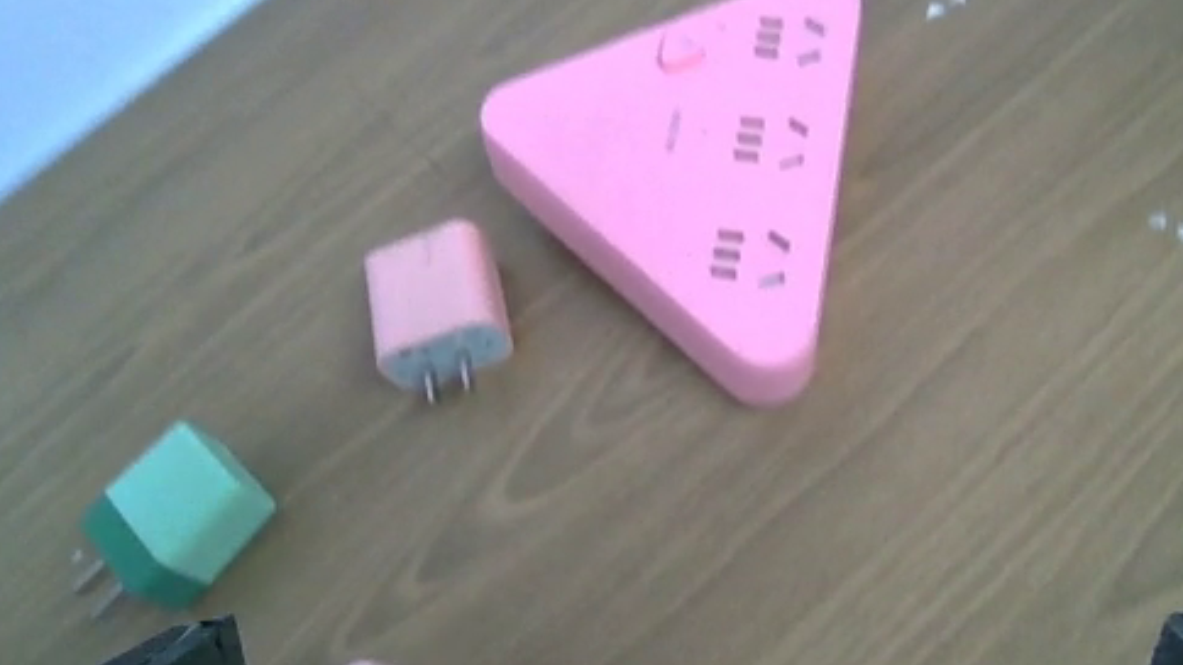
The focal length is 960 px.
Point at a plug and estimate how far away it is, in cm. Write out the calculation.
Position in the image: (433, 289)
Edges: (421, 234), (451, 385)
Span in pixels = sqrt((451 - 421)^2 + (385 - 234)^2) = 154 px
Real span ≈ 5.1 cm
Depth = focal length * real span / span in pixels = 960 * 5.1 / 154 = 31.8 cm
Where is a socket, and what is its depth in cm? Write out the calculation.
Position in the image: (673, 150)
Edges: (485, 142), (835, 192)
Span in pixels = sqrt((835 - 485)^2 + (192 - 142)^2) = 354 px
Real span ≈ 11.1 cm
Depth = focal length * real span / span in pixels = 960 * 11.1 / 354 = 30.1 cm
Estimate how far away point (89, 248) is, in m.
0.40
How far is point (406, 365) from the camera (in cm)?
30.9
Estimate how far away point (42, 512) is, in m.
0.34
